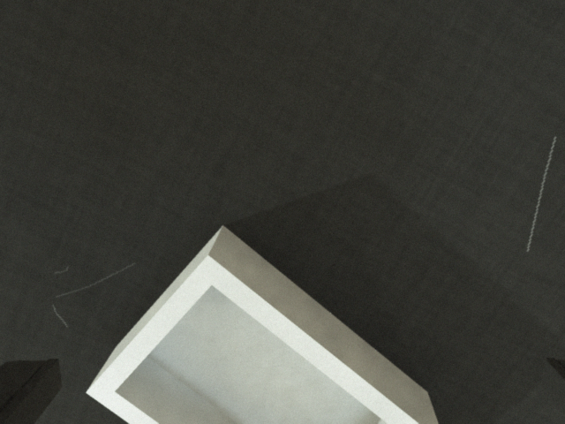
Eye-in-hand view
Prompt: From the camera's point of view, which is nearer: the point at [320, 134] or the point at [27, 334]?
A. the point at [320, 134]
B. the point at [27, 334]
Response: A

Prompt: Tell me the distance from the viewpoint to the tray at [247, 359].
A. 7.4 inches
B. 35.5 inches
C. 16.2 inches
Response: A

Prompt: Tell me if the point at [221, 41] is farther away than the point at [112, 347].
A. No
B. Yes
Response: A

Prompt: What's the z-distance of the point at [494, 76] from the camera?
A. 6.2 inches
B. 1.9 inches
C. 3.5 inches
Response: A

